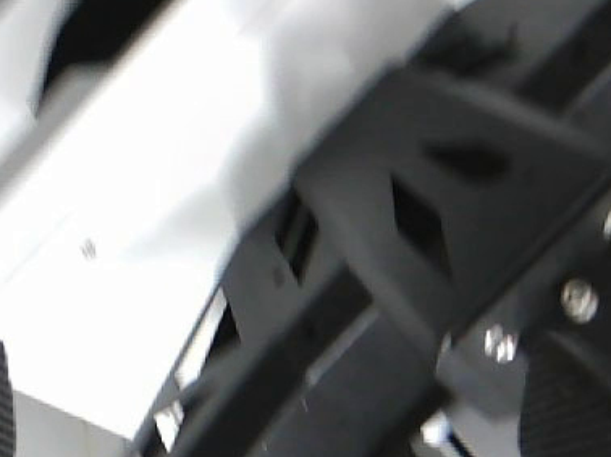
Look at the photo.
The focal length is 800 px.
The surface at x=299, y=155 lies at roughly 17.0 in from the camera.
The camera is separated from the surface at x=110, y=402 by 19.6 in.
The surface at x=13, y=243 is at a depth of 16.2 in.
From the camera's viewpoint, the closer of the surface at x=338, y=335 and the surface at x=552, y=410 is the surface at x=552, y=410.
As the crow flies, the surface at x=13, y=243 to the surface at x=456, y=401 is 9.2 in.
